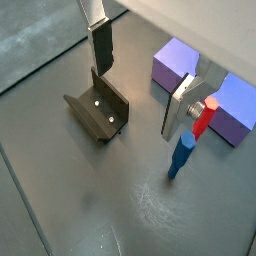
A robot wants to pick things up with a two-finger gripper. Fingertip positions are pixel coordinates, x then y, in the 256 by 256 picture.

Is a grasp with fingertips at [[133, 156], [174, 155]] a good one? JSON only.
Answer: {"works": false, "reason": "finger_hits_object"}

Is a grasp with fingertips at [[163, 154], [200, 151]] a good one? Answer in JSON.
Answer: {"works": true}

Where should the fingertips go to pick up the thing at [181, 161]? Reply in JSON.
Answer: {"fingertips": [[169, 142], [194, 163]]}

